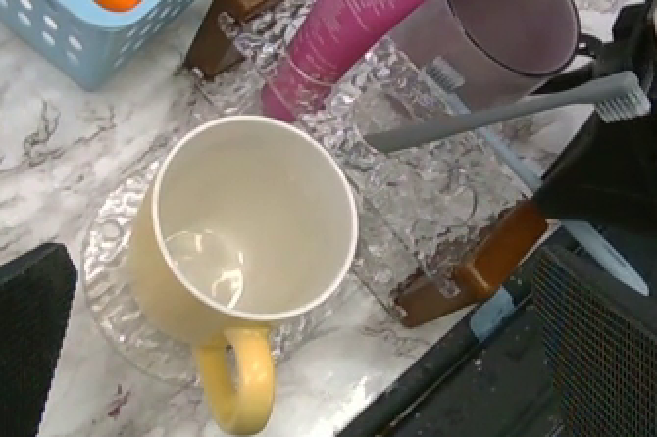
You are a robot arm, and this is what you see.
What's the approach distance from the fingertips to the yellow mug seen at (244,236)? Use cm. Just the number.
13.4
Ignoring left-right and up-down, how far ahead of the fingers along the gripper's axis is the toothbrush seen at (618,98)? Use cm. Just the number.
12.3
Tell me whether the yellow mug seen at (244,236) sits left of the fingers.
yep
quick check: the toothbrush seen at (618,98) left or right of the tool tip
right
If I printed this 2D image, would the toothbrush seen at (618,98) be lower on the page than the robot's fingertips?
nope
